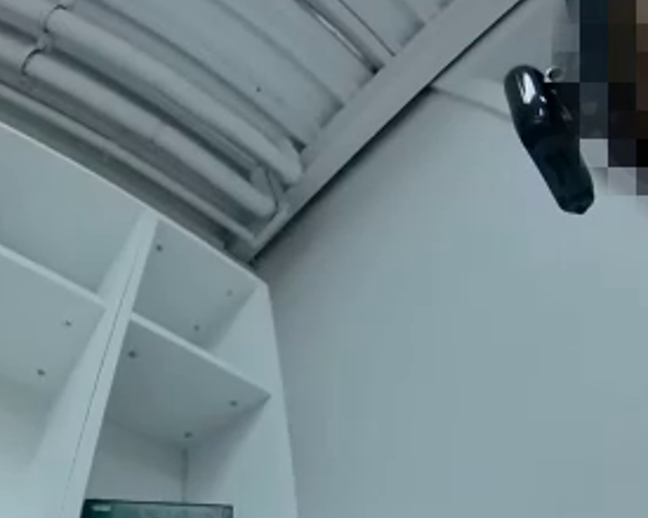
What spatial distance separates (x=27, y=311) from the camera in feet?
1.163

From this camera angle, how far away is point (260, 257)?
5.911 feet

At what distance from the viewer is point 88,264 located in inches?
26.08

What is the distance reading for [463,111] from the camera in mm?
1371

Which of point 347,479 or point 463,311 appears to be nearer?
point 347,479

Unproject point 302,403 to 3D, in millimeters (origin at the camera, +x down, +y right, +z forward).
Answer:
(422, -46, 1011)

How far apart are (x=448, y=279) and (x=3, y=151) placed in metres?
1.037

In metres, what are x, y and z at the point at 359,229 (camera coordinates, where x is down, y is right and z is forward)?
(-0.106, 0.126, 1.377)

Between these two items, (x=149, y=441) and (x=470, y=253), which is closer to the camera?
(x=149, y=441)

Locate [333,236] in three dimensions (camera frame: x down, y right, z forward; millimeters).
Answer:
(-86, 36, 1467)

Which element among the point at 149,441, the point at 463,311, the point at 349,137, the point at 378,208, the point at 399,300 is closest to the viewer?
the point at 149,441

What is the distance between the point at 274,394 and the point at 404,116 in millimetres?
1440

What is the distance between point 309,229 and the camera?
1.622 m

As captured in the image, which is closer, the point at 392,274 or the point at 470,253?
the point at 470,253

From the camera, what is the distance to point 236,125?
123.6 centimetres

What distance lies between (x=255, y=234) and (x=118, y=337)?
1136mm

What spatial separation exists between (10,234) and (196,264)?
16.23 inches

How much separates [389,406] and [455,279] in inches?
14.27

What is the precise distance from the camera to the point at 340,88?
169.8 cm

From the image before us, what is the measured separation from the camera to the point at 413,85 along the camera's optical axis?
1.561m

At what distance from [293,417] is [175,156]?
973 millimetres

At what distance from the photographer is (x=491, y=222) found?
99.6 cm

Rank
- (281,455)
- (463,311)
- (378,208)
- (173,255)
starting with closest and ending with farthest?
(281,455) → (173,255) → (463,311) → (378,208)
